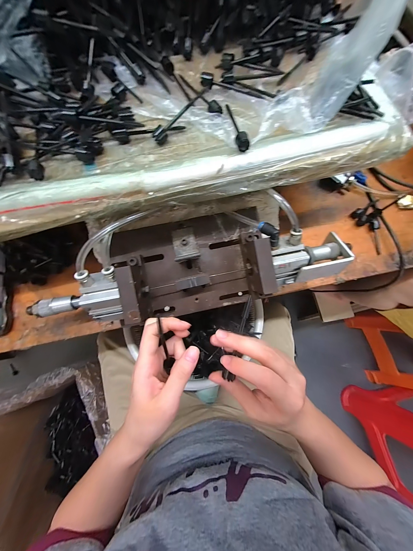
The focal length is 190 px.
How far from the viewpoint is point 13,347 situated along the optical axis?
310mm

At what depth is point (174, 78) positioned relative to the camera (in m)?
0.26

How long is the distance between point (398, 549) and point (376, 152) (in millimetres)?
395

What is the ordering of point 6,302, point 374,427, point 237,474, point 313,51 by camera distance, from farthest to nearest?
1. point 374,427
2. point 6,302
3. point 313,51
4. point 237,474

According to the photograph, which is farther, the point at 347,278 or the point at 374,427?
the point at 374,427

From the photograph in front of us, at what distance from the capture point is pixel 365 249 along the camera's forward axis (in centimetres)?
35.6

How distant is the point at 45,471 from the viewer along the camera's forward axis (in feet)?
2.02

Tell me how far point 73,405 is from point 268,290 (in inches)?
34.41

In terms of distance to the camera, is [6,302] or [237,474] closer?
[237,474]

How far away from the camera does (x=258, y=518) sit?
195 mm

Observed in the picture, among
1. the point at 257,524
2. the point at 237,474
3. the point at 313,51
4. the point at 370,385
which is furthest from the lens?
the point at 370,385

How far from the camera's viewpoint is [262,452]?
31.0cm

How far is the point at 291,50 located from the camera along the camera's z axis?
0.28 m

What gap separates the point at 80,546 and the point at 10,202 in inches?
14.20

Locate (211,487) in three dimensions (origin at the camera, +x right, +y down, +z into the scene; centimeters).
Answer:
(0.6, 23.9, 21.6)

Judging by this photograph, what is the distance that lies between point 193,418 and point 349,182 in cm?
56.6

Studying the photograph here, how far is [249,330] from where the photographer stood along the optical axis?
513mm

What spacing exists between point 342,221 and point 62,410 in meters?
1.06

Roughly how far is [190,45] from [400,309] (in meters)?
0.76

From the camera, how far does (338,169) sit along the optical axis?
0.789ft

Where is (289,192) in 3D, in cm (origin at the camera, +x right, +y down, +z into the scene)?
(16.4, -16.4, 37.7)

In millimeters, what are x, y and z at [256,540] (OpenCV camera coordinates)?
(46, 245, 177)

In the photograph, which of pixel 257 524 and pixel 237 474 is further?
pixel 237 474
